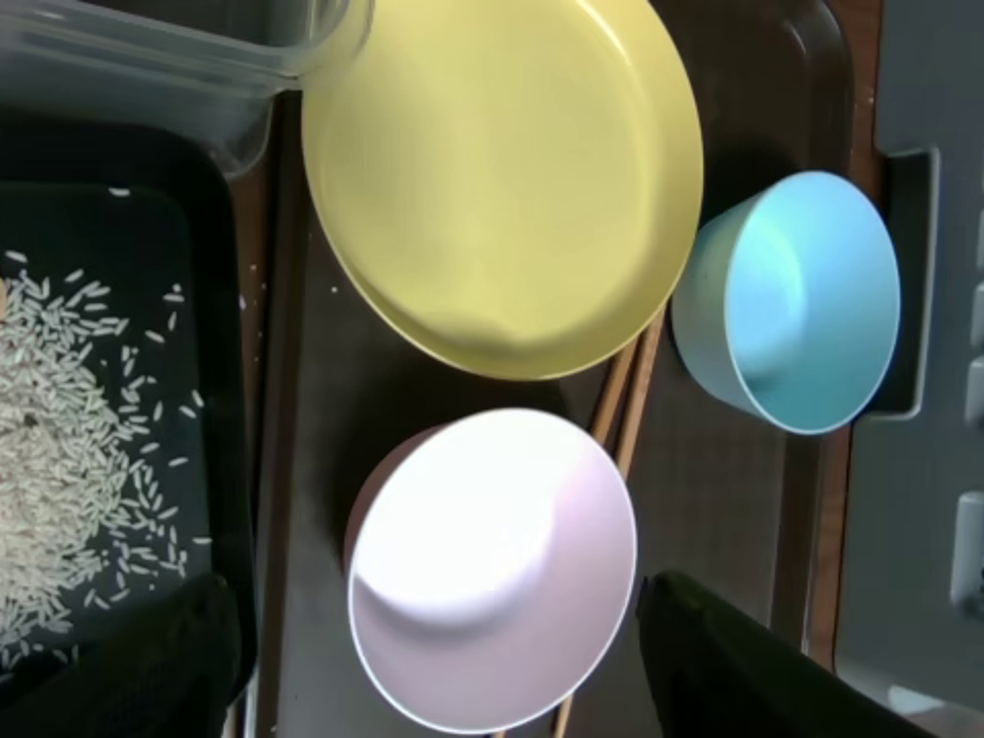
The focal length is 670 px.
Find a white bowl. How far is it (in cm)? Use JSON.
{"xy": [490, 534], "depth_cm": 28.6}
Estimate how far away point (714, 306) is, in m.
0.287
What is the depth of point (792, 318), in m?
0.351
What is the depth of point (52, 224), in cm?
21.7
